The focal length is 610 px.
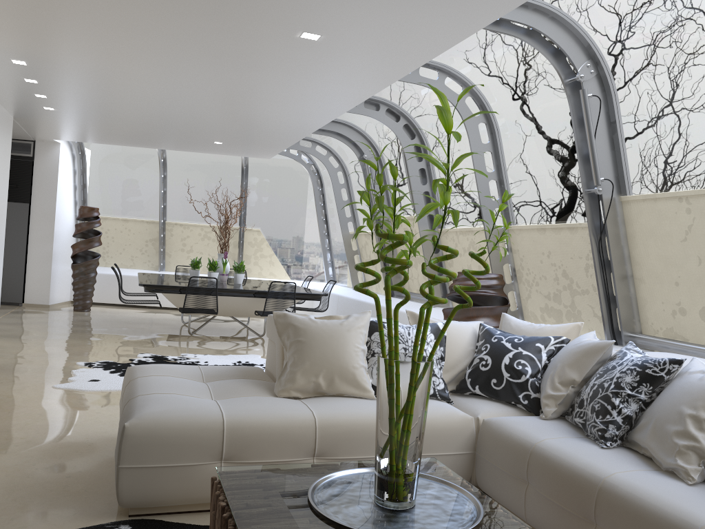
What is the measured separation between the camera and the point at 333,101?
641cm

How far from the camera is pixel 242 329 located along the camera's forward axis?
982 centimetres

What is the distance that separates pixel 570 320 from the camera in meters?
5.74

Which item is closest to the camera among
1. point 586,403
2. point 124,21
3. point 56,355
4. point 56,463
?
point 586,403

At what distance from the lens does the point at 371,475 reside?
7.94ft

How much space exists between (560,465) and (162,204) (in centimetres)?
1052

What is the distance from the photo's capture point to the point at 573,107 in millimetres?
4764

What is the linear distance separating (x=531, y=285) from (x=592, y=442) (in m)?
3.39

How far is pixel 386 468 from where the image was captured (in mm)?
2111

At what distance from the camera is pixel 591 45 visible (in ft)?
15.2

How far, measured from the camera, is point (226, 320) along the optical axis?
1088 cm

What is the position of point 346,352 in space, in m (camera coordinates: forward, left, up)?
(3.50, 0.03, -0.50)

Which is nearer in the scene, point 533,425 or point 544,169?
point 533,425

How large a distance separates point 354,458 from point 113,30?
3.75 m

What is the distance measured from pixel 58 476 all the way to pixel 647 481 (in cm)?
287

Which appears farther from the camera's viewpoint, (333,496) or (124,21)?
(124,21)

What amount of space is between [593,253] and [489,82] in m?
2.05

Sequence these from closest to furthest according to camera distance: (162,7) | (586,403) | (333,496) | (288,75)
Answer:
(333,496)
(586,403)
(162,7)
(288,75)

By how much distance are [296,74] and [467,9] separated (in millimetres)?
2089

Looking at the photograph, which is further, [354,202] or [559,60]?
[559,60]

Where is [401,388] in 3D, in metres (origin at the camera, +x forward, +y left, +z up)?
(2.08, -0.17, -0.42)

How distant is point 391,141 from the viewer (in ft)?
27.9

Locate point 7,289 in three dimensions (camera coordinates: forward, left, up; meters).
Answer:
(10.64, 6.01, -0.44)
